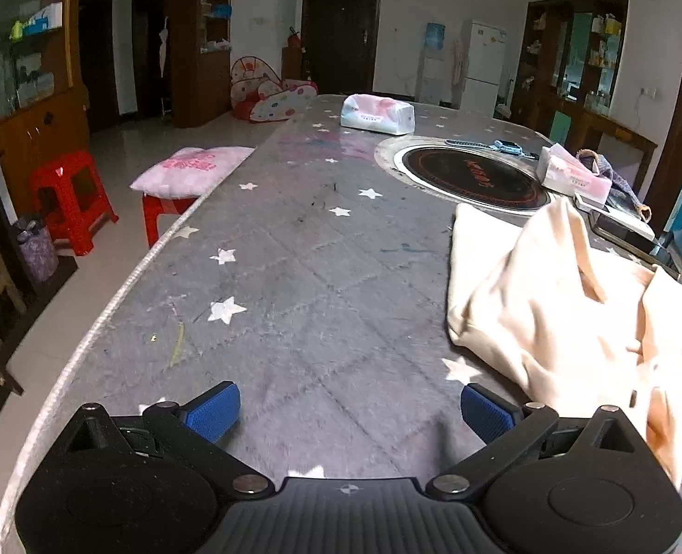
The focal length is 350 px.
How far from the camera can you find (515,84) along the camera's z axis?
373.4cm

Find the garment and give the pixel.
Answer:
(557, 310)

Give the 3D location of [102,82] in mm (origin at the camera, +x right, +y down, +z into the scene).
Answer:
(-3006, -2533, 3038)

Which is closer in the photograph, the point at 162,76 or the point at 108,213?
the point at 108,213

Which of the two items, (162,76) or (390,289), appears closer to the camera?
(390,289)

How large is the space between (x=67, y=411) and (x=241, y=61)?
4229 mm

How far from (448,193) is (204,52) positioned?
142.65 inches

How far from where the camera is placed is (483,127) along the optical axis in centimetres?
76.5

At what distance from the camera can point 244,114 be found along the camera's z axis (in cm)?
319.6

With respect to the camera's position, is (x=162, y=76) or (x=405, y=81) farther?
(x=405, y=81)

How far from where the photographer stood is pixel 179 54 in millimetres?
2645

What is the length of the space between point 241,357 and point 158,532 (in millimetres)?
157

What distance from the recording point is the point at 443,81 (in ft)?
13.000

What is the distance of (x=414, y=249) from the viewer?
0.290m

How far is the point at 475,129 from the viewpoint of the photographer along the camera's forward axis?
2.418ft

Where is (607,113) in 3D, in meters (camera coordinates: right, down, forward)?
(2.193, -1.428, 1.985)

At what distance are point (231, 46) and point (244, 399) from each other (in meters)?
4.330

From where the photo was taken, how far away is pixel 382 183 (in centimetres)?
40.1
